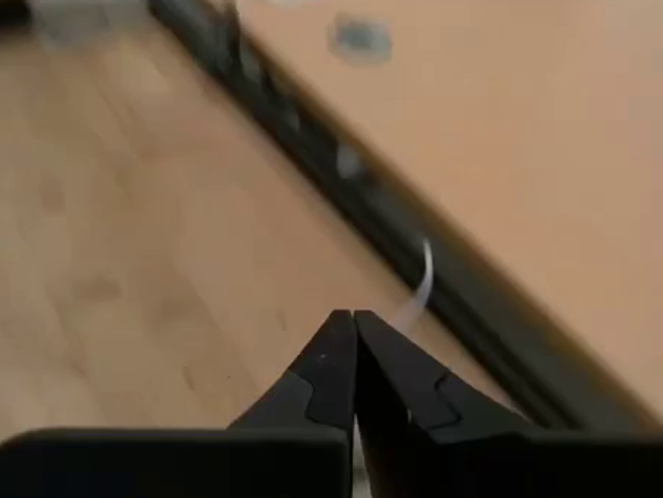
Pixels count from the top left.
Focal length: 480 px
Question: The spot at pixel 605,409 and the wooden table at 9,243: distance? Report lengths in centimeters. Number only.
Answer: 42.9

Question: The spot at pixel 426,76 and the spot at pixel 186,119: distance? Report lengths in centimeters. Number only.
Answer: 24.4

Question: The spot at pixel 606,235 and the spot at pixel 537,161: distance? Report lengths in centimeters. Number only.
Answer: 8.6

